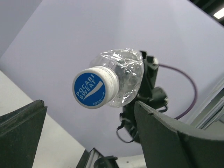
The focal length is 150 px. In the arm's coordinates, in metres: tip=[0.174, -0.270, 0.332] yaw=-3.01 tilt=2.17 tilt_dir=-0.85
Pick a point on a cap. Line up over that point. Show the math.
Cap: at (94, 87)
Spot straight below the gripper: (88, 103)
Offset right in the image ≈ -0.007 m, after correcting for the viewing angle (in raw pixels, the point is right of the landing spot)
Offset up in the image ≈ -0.044 m, after correcting for the viewing angle (in raw pixels, the point is above the landing spot)
Image right, in the arm's axes = (cos(yaw), sin(yaw)) = (cos(-3.01), sin(-3.01)) = (-0.991, -0.131)
Image up, in the arm's axes = (-sin(yaw), cos(yaw)) = (0.131, -0.991)
Move = offset right × image right + offset up × image up = -0.007 × (-0.991, -0.131) + (-0.044) × (0.131, -0.991) = (0.001, 0.045) m
Target = tip + move = (0.174, -0.270) + (0.001, 0.045) = (0.175, -0.225) m
Length of the move = √(0.001² + 0.045²) = 0.045 m
Lined up to begin with (within 0.02 m)? 0.045 ≥ 0.02, so no
